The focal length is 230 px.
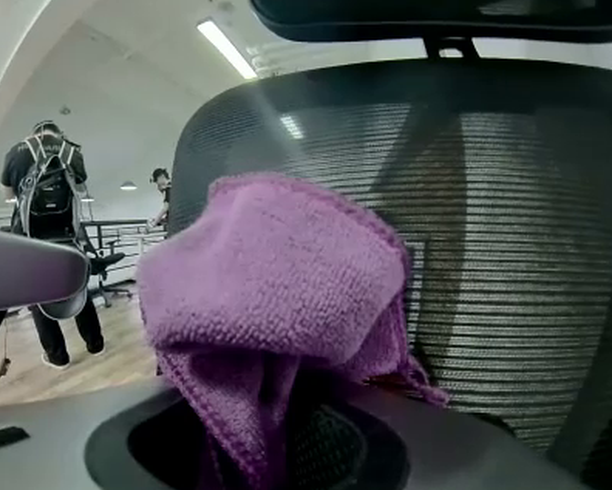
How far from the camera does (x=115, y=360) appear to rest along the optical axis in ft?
3.594

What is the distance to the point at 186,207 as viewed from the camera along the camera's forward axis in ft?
0.481

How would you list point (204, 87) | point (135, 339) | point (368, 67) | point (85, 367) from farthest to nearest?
point (204, 87) > point (135, 339) > point (85, 367) > point (368, 67)

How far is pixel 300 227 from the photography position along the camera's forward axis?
68mm

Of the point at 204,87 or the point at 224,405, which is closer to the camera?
the point at 224,405

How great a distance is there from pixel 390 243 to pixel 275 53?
326.7cm

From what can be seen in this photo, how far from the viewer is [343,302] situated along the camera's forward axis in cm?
6.2

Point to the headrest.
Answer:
[444,0]

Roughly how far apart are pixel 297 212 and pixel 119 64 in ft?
13.896

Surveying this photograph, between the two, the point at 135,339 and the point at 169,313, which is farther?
the point at 135,339

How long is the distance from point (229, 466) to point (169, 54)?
4.050m

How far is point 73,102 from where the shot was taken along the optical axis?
2.390 m

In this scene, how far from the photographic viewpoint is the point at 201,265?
6.4 centimetres

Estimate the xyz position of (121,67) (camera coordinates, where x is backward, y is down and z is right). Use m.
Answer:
(-2.298, -2.691, -2.494)

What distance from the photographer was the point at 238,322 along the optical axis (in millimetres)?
53

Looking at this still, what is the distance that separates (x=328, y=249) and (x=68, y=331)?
244.4 centimetres

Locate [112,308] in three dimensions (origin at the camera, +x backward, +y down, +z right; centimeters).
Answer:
(-194.9, 68.4, -208.6)

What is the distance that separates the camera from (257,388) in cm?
6.5
